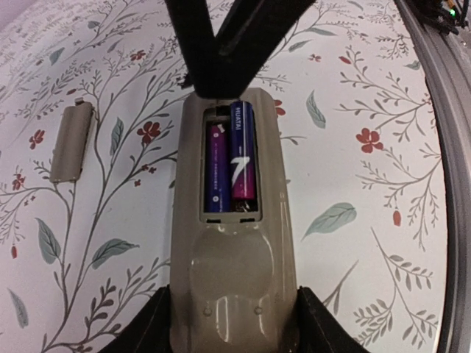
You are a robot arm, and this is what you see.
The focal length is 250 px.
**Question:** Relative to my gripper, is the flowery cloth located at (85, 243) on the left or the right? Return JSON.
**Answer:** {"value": "left"}

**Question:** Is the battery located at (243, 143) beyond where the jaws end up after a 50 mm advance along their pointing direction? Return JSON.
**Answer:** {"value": false}

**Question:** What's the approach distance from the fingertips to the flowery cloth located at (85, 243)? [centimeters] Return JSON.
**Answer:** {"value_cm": 2.2}

